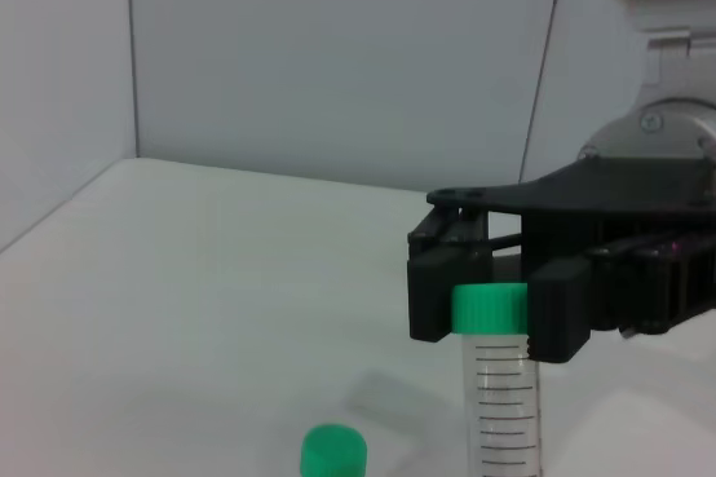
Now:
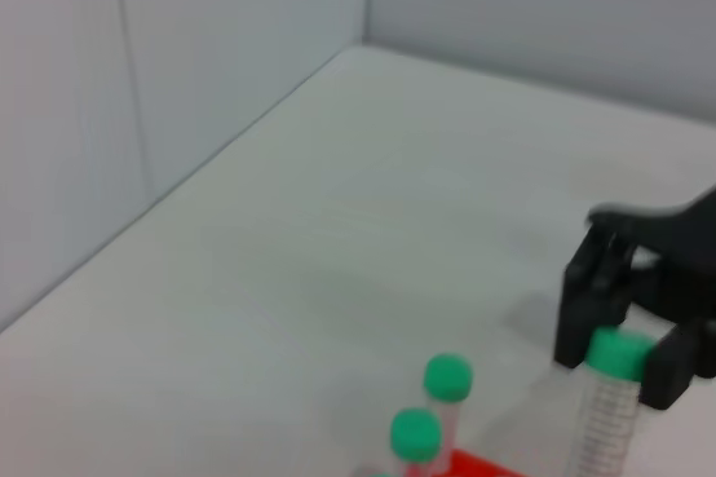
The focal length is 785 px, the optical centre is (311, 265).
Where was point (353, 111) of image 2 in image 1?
[136, 220]
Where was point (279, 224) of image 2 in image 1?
[63, 343]
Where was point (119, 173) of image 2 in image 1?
out of view
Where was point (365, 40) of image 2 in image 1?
[137, 154]
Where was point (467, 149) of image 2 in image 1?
[269, 244]
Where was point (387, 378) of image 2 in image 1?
out of view
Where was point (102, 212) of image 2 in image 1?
out of view
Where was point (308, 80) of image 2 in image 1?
[78, 195]
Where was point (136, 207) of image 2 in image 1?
out of view
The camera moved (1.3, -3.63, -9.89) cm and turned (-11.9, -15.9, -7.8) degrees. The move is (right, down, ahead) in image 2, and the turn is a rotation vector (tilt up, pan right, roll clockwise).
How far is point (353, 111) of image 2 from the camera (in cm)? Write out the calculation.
In image 1: (136, 220)
Lens distortion: small
Corrected for the turn = (136, 220) rotated by (11.9, 15.9, 7.8) degrees = (374, 45)
Shift in y = 45 - 111 = -66 px
Pixels from centre = 45 - 265 = -220 px
Depth = (focal length · move down - pixels from centre · move ahead) / shift = (785 · (-3.63) - (-220) · (-9.89)) / (-66) = (-2849.55 - 2175.8) / (-66) = -5025.35 / (-66) = 76.1 cm
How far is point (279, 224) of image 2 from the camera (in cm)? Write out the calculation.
In image 1: (63, 343)
Lens distortion: small
Corrected for the turn = (63, 343) rotated by (11.9, 15.9, 7.8) degrees = (291, 161)
Shift in y = 161 - 224 = -63 px
Pixels from centre = 161 - 265 = -104 px
Depth = (focal length · move down - pixels from centre · move ahead) / shift = (785 · (-3.63) - (-104) · (-9.89)) / (-63) = (-2849.55 - 1028.56) / (-63) = -3878.11 / (-63) = 61.6 cm
